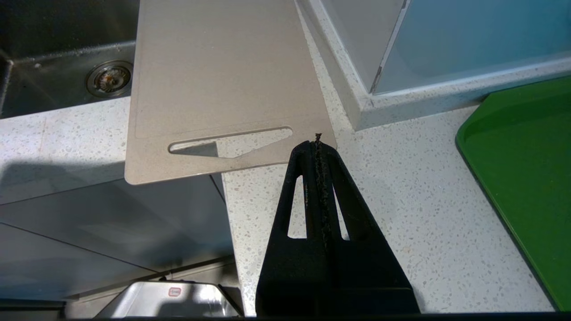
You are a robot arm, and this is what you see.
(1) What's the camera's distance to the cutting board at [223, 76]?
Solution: 0.374 meters
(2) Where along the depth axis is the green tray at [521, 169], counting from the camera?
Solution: 0.303 meters
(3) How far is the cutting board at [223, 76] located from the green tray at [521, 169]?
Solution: 0.361 meters
